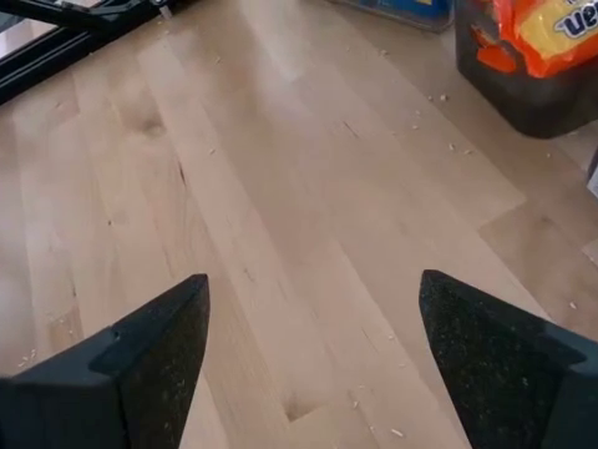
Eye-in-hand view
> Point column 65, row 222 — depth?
41.3 cm
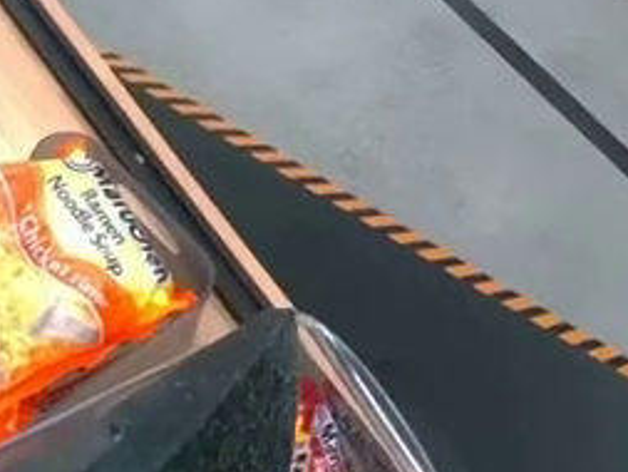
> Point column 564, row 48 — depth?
200.1 cm
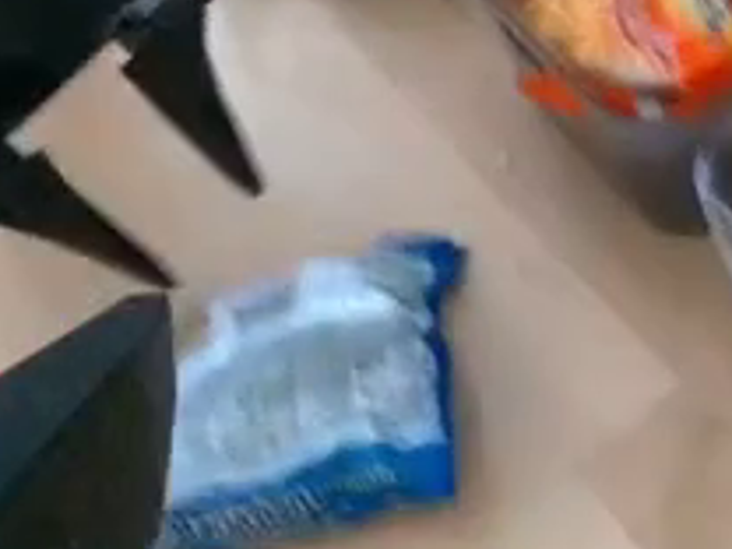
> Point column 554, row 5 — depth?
42.3 cm
